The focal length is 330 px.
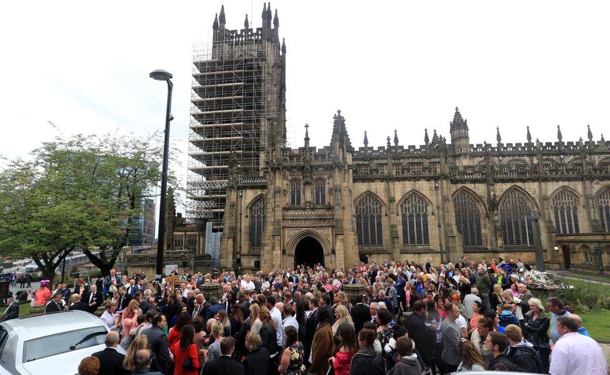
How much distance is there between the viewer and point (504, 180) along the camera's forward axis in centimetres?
3048

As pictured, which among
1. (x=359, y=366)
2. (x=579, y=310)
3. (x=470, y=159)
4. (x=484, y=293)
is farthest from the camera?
(x=470, y=159)

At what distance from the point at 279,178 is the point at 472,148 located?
27.2 meters

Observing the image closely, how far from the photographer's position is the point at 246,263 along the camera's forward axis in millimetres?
29734

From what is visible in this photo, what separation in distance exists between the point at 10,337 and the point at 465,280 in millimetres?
11782

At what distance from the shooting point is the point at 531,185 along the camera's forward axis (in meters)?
30.4

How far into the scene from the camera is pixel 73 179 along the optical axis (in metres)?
24.3

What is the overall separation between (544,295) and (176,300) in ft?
43.6

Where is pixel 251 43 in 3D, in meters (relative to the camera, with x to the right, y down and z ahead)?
(-7.56, -20.39, 47.38)

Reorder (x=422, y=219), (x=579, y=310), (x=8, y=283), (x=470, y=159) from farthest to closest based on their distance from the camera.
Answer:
(x=470, y=159) → (x=422, y=219) → (x=8, y=283) → (x=579, y=310)

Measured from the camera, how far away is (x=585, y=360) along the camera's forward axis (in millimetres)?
4348

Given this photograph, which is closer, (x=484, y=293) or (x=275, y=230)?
(x=484, y=293)

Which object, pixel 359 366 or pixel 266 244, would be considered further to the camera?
pixel 266 244

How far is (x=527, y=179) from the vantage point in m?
30.5

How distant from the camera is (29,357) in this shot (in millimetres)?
6320

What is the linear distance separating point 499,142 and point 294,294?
4107 cm

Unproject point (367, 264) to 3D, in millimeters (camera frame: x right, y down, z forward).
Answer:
(5050, 6269, 27188)

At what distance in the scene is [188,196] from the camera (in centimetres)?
4291

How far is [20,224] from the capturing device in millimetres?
20125

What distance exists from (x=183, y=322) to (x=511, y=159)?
43517mm

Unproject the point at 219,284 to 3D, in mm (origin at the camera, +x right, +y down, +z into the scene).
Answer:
(-3123, 3531, 12164)

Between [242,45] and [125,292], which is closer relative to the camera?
[125,292]

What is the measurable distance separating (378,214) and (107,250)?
78.1ft
